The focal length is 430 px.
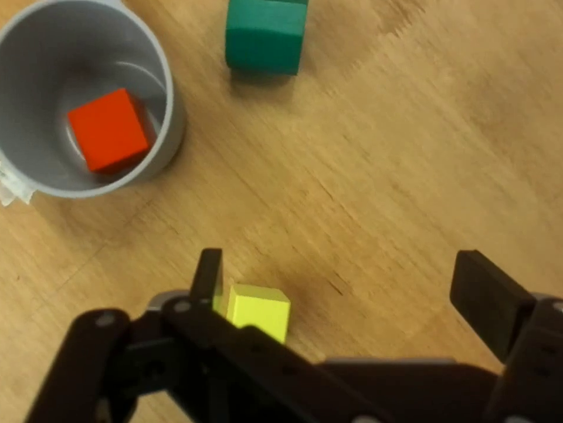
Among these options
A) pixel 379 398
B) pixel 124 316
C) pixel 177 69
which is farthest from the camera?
pixel 177 69

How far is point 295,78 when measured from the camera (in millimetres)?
241

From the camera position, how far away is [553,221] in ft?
0.810

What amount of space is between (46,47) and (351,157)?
0.541ft

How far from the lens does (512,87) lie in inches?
9.60

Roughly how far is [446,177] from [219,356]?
0.193m

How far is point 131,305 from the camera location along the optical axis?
0.244 meters

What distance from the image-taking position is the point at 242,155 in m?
0.242

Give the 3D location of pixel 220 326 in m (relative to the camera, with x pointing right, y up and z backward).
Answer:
(-0.015, -0.028, -0.102)

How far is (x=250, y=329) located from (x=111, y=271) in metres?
0.174

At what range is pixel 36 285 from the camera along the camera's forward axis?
24.2 cm

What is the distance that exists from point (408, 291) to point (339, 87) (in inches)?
4.74

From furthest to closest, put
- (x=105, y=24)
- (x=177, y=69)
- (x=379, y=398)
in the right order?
(x=177, y=69) → (x=105, y=24) → (x=379, y=398)

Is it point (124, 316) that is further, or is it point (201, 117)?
point (201, 117)

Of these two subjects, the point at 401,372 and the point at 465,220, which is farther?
the point at 465,220

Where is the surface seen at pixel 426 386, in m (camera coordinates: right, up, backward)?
(0.030, -0.036, -0.091)

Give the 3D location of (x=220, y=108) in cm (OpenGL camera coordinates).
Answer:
(-3.4, 5.8, -24.1)

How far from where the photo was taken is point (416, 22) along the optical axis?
242 mm

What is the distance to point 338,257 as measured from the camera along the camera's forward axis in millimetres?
245

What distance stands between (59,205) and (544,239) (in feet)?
0.898

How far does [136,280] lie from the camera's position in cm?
24.3

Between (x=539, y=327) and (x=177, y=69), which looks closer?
(x=539, y=327)

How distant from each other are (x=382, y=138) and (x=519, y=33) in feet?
0.303
